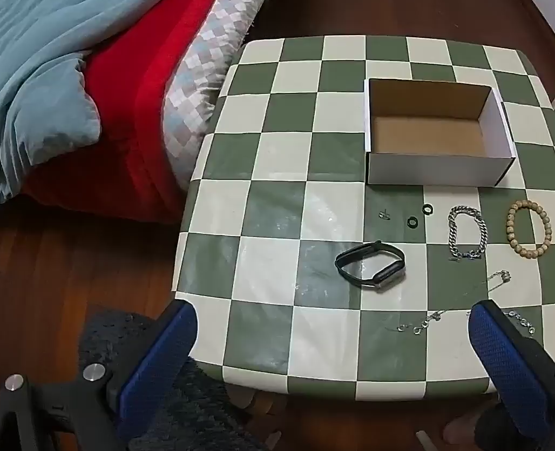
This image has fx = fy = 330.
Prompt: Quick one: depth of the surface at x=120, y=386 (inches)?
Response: About 2.8 in.

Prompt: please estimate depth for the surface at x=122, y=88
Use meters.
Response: Depth: 0.514 m.

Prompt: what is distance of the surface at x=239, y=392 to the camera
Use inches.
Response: It's roughly 16.4 in from the lens.

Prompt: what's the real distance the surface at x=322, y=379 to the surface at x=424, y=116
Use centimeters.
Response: roughly 37.7 cm

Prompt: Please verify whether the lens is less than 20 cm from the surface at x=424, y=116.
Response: no

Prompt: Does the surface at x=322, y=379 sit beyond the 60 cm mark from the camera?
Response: no

